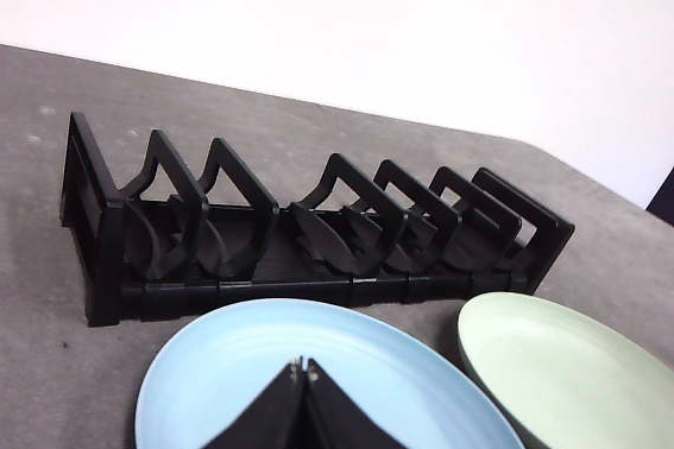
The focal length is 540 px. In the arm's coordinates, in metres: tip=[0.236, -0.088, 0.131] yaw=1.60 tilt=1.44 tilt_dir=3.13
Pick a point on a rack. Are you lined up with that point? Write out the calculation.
Rack: pixel (306, 238)
Spot straight below the gripper: below the image
Offset right in the image ≈ 0.032 m
Offset up in the image ≈ 0.294 m
Image right, in the arm's axes = (cos(yaw), sin(yaw)) = (cos(1.60), sin(1.60)) = (-0.029, 1.000)
Image up, in the arm's axes = (-sin(yaw), cos(yaw)) = (-1.000, -0.029)
Move = offset right * image right + offset up * image up = 0.032 * (-0.029, 1.000) + 0.294 * (-1.000, -0.029) = (-0.295, 0.023) m
Target = tip + move = (0.236, -0.088) + (-0.295, 0.023) = (-0.059, -0.065) m
Distance to move = sqrt((-0.295)^2 + 0.023^2) = 0.296 m
Lined up (within 0.02 m)? 0.296 >= 0.02, so no
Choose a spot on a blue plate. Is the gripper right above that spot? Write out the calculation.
Blue plate: pixel (389, 392)
Spot straight below the gripper: below the image
Offset right in the image ≈ 0.091 m
Offset up in the image ≈ 0.150 m
Image right, in the arm's axes = (cos(yaw), sin(yaw)) = (cos(1.60), sin(1.60)) = (-0.029, 1.000)
Image up, in the arm's axes = (-sin(yaw), cos(yaw)) = (-1.000, -0.029)
Move = offset right * image right + offset up * image up = 0.091 * (-0.029, 1.000) + 0.150 * (-1.000, -0.029) = (-0.153, 0.087) m
Target = tip + move = (0.236, -0.088) + (-0.153, 0.087) = (0.083, -0.001) m
Distance to move = sqrt((-0.153)^2 + 0.087^2) = 0.176 m
Lined up (within 0.02 m)? 0.176 >= 0.02, so no
